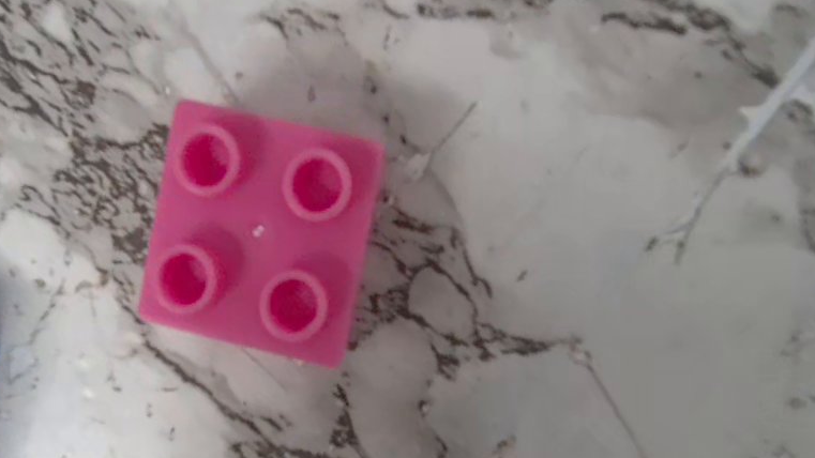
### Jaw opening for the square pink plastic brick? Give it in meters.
Approx. 0.031 m

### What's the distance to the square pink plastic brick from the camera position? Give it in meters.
Approx. 0.104 m

